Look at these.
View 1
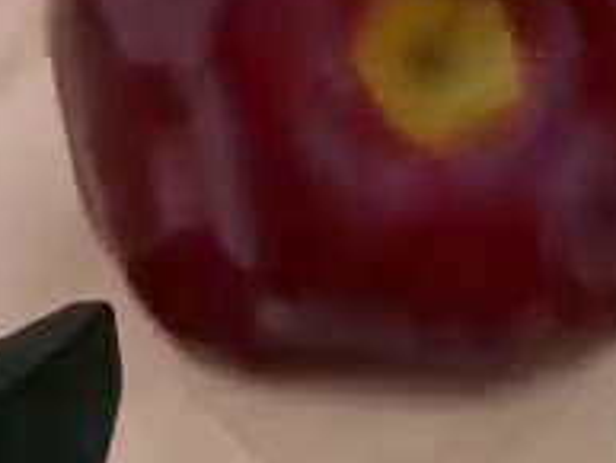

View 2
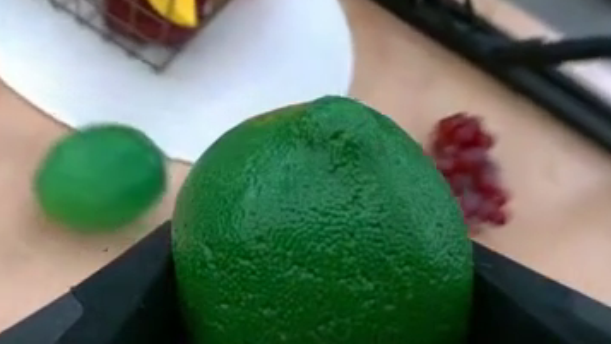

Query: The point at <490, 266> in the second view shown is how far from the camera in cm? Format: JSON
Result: {"value_cm": 8.7}
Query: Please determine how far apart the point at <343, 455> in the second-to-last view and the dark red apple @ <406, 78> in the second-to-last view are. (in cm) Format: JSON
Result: {"value_cm": 9.0}
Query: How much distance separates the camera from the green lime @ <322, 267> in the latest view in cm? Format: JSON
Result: {"value_cm": 7.8}
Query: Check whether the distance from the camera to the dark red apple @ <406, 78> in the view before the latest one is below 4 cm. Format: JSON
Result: {"value": false}
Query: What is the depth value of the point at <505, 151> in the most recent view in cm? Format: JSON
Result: {"value_cm": 59.1}
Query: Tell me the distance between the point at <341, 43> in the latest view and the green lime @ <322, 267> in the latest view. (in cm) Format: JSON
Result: {"value_cm": 51.1}
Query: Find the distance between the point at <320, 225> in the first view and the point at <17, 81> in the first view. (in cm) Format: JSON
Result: {"value_cm": 8.7}
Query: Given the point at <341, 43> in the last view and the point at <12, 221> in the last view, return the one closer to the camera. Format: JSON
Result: {"value": "point at <12, 221> in the last view"}
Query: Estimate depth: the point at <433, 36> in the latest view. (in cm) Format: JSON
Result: {"value_cm": 64.4}
